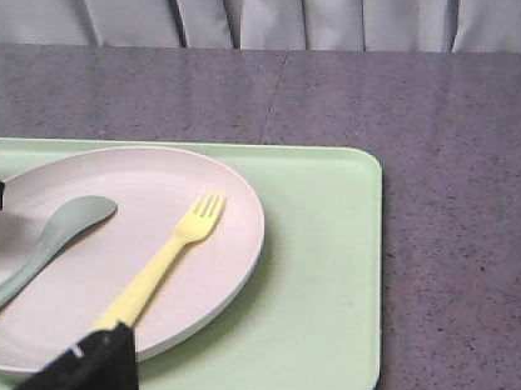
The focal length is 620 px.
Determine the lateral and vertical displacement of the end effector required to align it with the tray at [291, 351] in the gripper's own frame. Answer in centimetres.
left 2, then down 15
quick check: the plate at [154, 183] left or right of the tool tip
left
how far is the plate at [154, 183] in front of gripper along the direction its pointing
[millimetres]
377
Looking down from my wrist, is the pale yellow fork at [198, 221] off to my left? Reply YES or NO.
YES
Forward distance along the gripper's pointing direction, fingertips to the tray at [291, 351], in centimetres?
22
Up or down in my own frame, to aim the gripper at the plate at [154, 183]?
down
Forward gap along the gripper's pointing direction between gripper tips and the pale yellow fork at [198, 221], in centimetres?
33
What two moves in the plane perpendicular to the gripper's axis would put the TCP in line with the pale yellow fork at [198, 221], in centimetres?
left 10, then down 11
